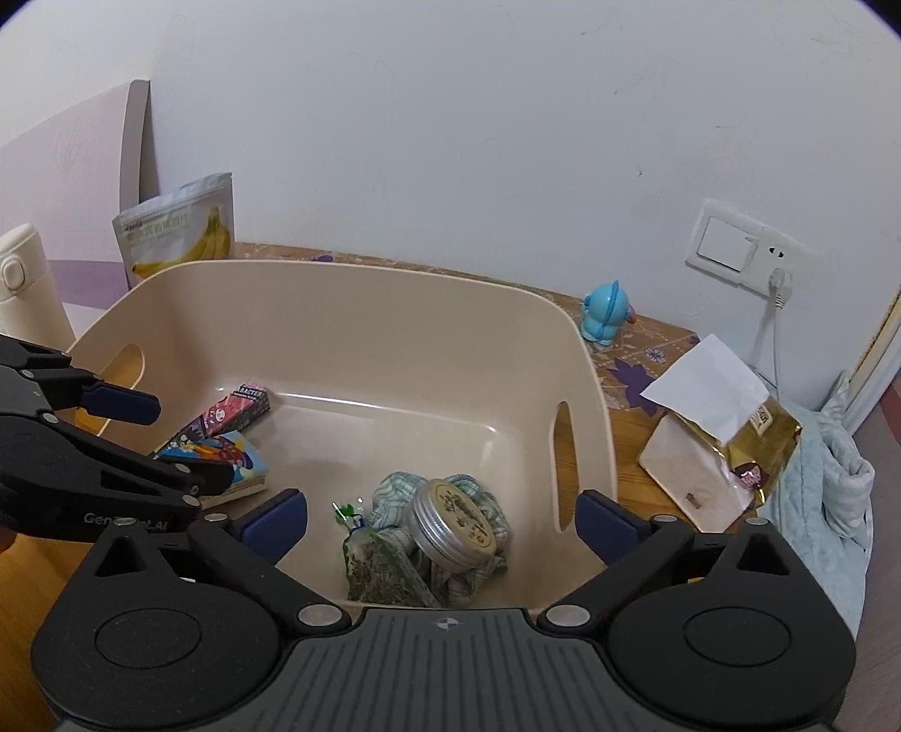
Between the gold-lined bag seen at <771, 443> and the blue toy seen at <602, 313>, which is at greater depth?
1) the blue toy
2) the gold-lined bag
1) the blue toy
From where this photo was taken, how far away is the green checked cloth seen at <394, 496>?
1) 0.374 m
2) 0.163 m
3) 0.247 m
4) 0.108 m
3) 0.247 m
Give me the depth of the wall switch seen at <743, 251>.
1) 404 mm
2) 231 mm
1) 404 mm
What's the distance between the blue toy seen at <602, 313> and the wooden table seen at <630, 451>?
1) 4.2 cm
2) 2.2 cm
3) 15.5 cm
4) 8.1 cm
3) 15.5 cm
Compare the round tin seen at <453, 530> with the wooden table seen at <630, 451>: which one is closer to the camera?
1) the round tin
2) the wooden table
1) the round tin
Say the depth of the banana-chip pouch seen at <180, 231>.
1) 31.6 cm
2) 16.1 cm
1) 31.6 cm
